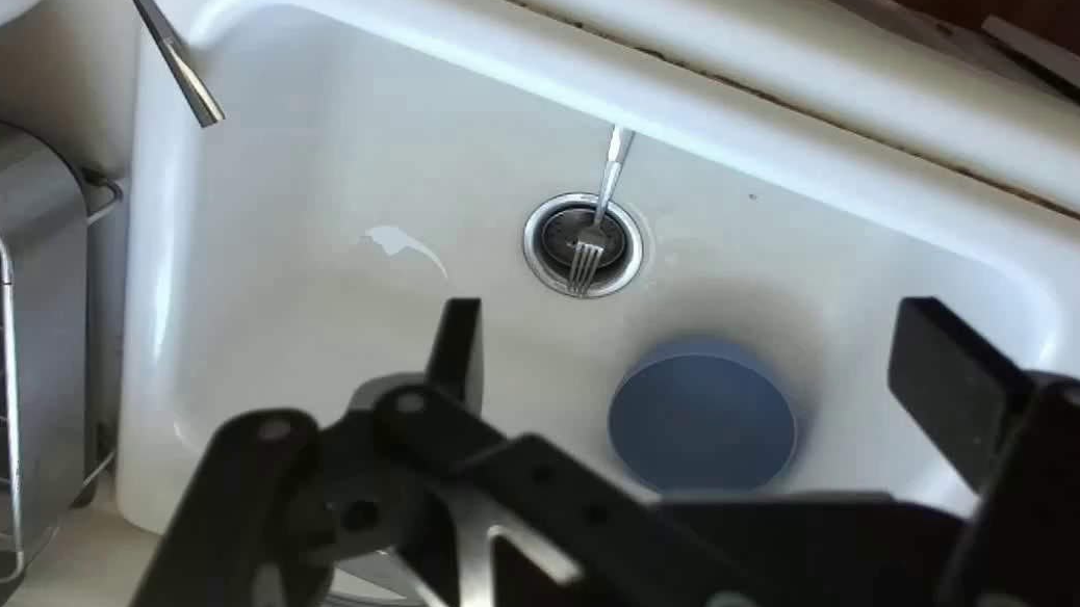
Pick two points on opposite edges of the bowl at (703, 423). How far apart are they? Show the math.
True size ≈ 17.3 cm
Opposite edges: (608, 414), (796, 414)
Size in pixels = 796 - 608 = 188 px
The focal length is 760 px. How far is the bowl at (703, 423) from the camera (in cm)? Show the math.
Distance from the camera = focal length × true size / size in pixels = 760 × 17.3 / 188 = 69.9 cm
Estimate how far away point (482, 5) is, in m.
0.425
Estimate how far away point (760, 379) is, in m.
0.693
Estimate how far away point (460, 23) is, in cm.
42.9
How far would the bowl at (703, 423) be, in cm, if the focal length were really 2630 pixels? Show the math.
Distance from the camera = focal length × true size / size in pixels = 2630 × 17.3 / 188 = 242.0 cm
